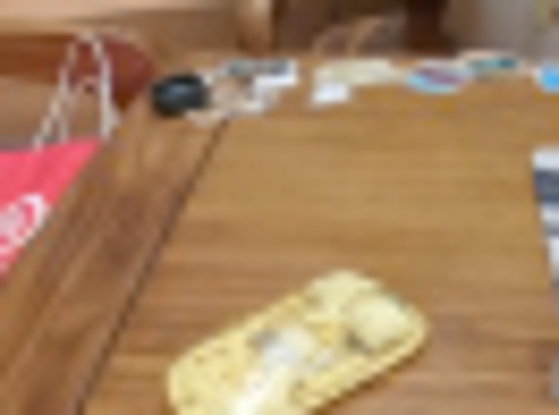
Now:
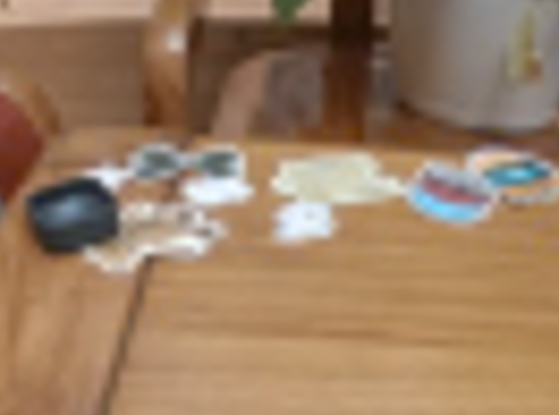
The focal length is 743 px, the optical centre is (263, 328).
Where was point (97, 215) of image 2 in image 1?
[196, 94]
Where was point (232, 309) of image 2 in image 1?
[276, 137]
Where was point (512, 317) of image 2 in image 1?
[459, 136]
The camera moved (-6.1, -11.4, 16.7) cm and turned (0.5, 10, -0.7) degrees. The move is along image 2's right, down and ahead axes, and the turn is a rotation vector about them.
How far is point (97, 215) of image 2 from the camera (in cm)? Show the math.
Same point in image 1: (196, 94)
Lens distortion: too large to triangulate
Estimated depth ≈ 33.1 cm
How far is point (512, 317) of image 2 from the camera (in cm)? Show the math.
Same point in image 1: (459, 136)
Lens distortion: too large to triangulate
Estimated depth ≈ 30.8 cm
